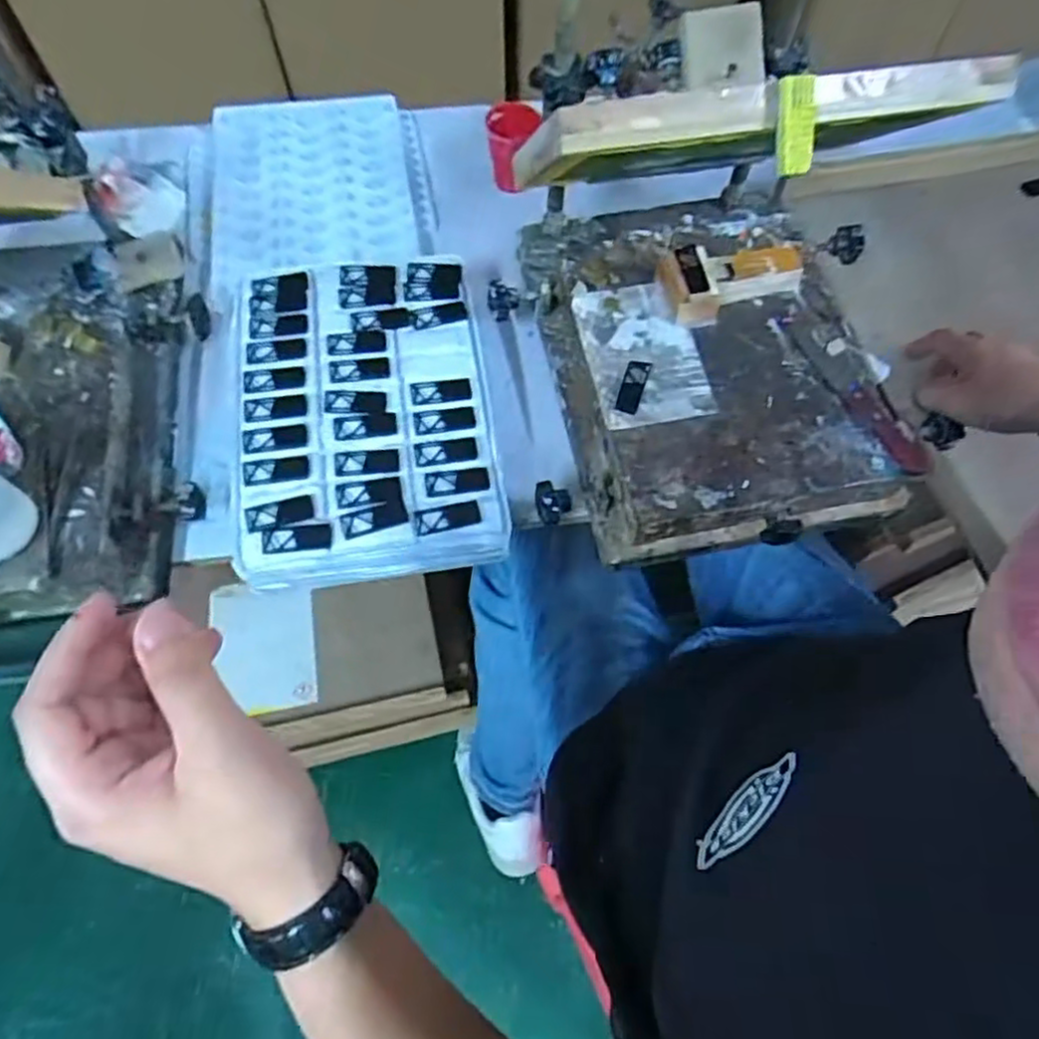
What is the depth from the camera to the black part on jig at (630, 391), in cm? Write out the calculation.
Edge pixels: (641, 361), (623, 413)
Actual size across the line of sight ~ 4.8 cm
Size in the image = sqrt((641 - 623)**2 + (413 - 361)**2) = 55 px
Focal length ~ 710 px
Distance from the camera = focal length * actual size / size in the image = 710 * 4.8 / 55 = 62.0 cm
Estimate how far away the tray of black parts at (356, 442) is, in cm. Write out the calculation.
Edge pixels: (354, 262), (354, 583)
Actual size across the line of sight ~ 29.0 cm
Size in the image = 583 - 262 = 321 px
Distance from the camera = focal length * actual size / size in the image = 710 * 29.0 / 321 = 64.1 cm
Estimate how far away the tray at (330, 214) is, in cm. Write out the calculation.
Edge pixels: (210, 228), (425, 228)
Actual size across the line of sight ~ 24.8 cm
Size in the image = 425 - 210 = 215 px
Distance from the camera = focal length * actual size / size in the image = 710 * 24.8 / 215 = 81.9 cm
